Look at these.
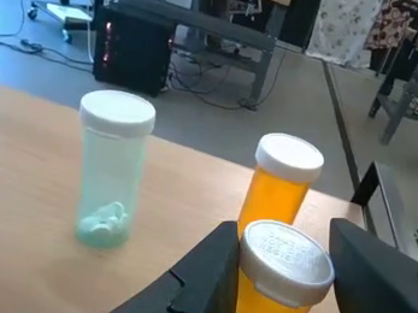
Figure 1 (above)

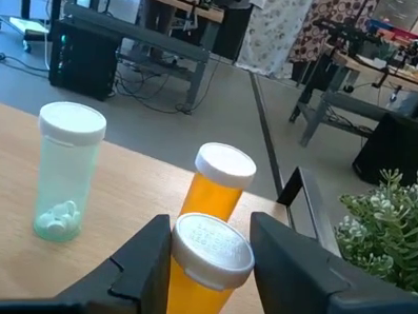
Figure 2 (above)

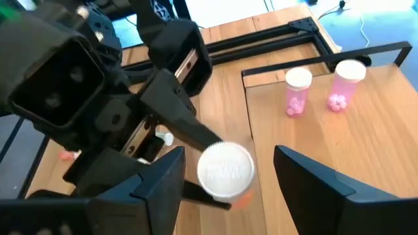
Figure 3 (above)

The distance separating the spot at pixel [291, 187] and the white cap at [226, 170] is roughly 0.03m.
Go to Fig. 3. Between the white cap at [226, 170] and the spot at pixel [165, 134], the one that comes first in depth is the white cap at [226, 170].
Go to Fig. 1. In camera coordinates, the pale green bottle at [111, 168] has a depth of 0.15m.
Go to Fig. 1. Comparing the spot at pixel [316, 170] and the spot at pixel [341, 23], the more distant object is the spot at pixel [341, 23].
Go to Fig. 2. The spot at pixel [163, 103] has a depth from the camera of 3.00m.
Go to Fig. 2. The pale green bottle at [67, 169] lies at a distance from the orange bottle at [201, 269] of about 0.08m.
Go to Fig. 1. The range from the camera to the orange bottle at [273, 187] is 0.15m.
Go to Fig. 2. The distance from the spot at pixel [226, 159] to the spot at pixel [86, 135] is 0.06m.
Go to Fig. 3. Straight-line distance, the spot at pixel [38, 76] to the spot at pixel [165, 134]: 0.36m.
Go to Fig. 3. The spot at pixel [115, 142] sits 0.15m from the camera.
